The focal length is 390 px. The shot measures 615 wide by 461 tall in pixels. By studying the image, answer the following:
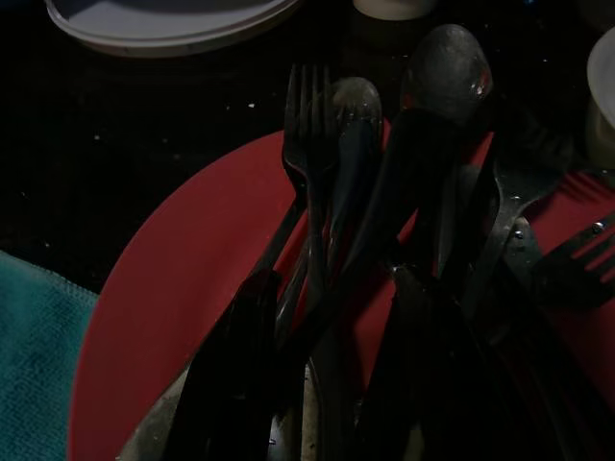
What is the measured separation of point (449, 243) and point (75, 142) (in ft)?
0.73

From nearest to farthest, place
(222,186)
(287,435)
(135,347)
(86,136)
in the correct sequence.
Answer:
(287,435) < (135,347) < (222,186) < (86,136)

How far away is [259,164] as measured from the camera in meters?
0.18

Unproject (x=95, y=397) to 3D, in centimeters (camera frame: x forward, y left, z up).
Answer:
(12.5, 6.7, -5.4)

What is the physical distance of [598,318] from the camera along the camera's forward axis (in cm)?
12.9

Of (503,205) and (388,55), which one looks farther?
(388,55)

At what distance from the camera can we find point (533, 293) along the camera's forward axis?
130 mm

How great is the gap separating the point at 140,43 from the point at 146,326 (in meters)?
0.22

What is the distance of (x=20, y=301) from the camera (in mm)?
168

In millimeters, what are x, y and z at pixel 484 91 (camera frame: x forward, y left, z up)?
(174, -77, 58)

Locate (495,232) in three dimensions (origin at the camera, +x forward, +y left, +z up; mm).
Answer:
(136, -64, -3)

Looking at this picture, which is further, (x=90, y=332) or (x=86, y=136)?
(x=86, y=136)

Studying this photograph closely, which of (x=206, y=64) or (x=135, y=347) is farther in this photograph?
(x=206, y=64)

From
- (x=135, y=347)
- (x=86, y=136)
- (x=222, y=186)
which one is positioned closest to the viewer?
(x=135, y=347)

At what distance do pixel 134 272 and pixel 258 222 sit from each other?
0.170ft

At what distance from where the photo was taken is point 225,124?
23.8cm

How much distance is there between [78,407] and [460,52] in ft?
0.66

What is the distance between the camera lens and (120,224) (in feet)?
0.65

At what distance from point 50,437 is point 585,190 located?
0.21 m

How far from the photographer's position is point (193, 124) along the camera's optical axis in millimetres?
241

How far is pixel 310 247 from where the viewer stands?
140 mm

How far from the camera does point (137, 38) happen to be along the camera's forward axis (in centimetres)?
27.8

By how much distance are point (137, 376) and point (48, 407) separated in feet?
0.13
